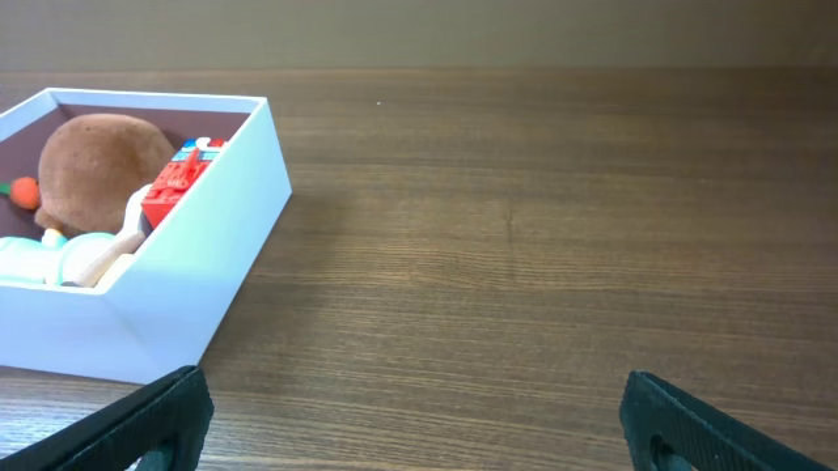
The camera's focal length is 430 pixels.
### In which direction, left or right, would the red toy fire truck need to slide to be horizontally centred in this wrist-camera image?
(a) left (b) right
(b) right

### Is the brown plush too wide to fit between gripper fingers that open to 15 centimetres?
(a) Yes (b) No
(b) No

